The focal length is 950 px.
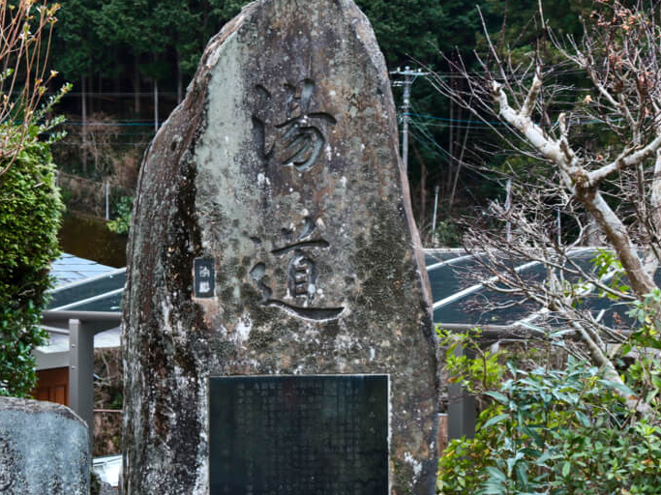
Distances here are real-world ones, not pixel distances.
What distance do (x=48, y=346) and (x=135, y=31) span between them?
1536 cm

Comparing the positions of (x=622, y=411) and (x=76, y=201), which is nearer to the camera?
(x=622, y=411)

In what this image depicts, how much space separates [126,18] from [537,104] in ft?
65.7

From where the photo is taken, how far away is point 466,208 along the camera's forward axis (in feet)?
86.8

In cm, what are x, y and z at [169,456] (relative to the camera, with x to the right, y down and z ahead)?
(-91, 118, 533)

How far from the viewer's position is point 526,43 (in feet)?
82.8

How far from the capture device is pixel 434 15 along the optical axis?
86.8 ft

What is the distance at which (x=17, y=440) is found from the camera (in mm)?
5053

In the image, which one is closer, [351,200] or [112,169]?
[351,200]

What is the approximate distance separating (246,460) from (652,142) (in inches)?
124

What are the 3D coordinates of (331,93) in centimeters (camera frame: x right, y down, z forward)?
(0, -91, 563)

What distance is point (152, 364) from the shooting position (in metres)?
5.41

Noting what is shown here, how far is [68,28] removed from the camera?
2773 cm

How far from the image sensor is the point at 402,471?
5.55m

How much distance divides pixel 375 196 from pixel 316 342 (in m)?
0.92

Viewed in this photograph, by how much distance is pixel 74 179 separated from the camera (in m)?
29.2

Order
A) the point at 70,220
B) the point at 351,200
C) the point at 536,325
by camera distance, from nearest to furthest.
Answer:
1. the point at 351,200
2. the point at 536,325
3. the point at 70,220

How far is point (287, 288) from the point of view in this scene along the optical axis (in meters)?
5.51

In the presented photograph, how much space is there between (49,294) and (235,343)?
3468 millimetres

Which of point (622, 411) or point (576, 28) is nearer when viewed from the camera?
point (622, 411)

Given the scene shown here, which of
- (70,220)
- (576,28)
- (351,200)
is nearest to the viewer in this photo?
(351,200)

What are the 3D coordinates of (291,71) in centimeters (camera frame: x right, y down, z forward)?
(-23, -104, 560)

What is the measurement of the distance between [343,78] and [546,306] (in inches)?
103
